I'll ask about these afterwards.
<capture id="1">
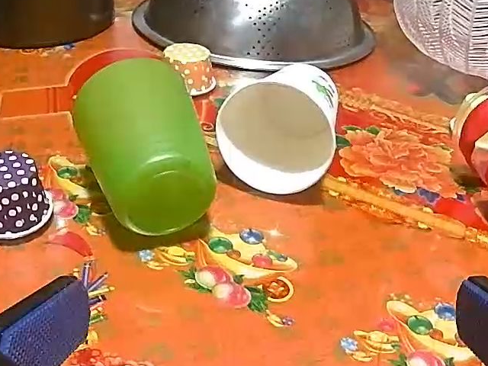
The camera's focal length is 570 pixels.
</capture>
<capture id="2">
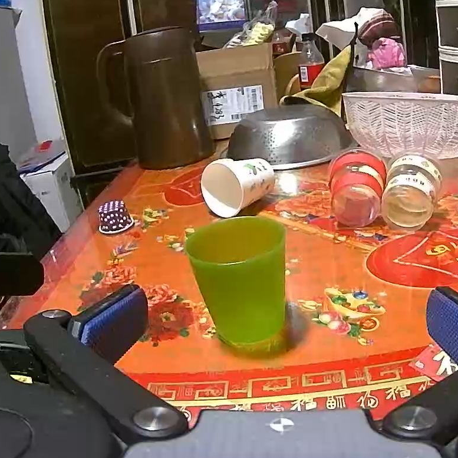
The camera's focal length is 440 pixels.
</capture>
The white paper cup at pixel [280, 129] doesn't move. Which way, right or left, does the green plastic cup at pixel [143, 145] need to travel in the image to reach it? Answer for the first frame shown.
right
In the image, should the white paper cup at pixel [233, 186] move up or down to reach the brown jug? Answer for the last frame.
up
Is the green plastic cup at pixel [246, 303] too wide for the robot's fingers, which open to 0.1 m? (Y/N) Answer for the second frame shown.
N.
